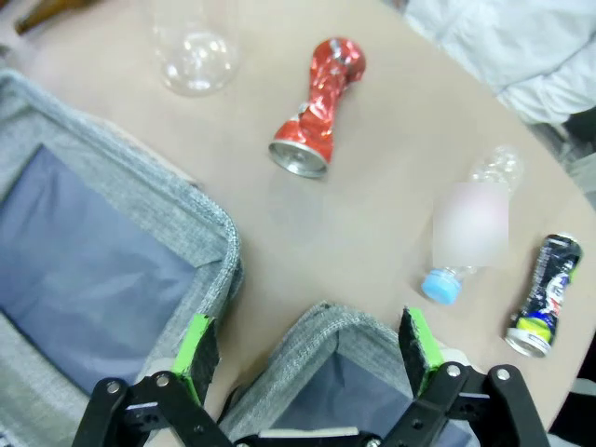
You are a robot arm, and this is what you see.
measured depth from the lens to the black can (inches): 11
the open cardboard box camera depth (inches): Open cardboard box not found
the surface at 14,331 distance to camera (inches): 9
